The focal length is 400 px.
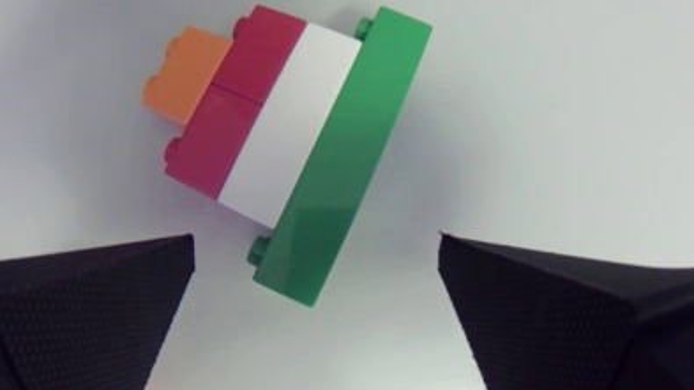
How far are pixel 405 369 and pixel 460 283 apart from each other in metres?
0.053

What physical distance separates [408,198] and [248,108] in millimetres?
70

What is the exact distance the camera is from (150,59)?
0.148 m

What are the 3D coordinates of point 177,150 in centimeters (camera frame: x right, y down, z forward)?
(-4.4, -1.1, 9.8)

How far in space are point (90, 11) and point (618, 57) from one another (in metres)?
0.260

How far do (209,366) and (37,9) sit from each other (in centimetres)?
19.6

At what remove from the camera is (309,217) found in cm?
10.0

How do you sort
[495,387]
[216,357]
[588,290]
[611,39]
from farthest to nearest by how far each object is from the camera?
1. [611,39]
2. [216,357]
3. [495,387]
4. [588,290]

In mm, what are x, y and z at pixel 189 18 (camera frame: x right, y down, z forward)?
(-67, -74, 151)

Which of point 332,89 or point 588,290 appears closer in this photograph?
point 588,290

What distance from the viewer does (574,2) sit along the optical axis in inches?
6.25

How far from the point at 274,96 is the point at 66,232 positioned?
11.3 cm

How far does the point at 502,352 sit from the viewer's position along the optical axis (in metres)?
0.082

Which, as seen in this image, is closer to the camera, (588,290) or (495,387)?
(588,290)

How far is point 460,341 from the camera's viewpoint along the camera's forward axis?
0.139 metres

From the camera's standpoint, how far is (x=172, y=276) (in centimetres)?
9.7

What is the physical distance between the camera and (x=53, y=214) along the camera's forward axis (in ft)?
0.455

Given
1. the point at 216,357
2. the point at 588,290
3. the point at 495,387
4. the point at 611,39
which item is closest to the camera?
the point at 588,290

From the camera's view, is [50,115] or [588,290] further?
[50,115]

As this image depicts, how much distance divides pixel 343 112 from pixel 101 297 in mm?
71

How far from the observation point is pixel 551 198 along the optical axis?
0.482 ft

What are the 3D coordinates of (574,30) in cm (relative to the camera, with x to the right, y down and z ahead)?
(11.0, -7.3, 15.7)

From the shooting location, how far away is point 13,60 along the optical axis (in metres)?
0.146
